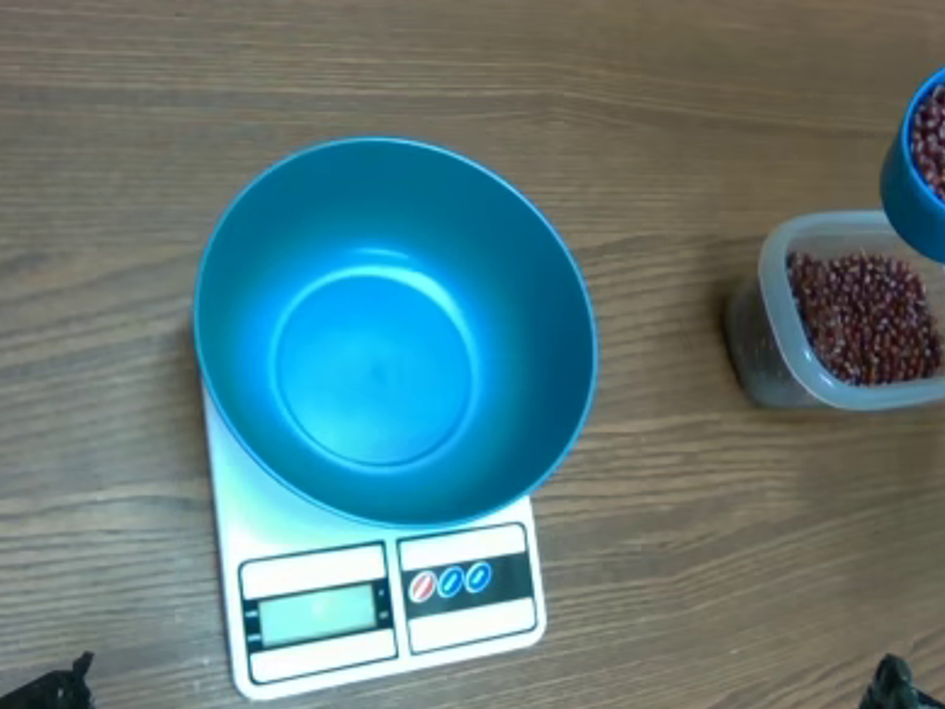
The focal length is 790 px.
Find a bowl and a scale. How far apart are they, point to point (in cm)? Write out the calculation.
Bowl: pixel (397, 343), depth: about 38.2 cm
Scale: pixel (365, 603), depth: about 36.7 cm
Gap in the image plane: about 12.3 cm
Depth gap = 38.2 - 36.7 = 1.5 cm
Total distance = sqrt(gap in the image plane^2 + depth gap^2) = sqrt(12.3^2 + 1.5^2) = 12.4 cm
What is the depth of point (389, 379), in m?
0.377
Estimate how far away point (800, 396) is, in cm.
46.6
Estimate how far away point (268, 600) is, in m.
0.352
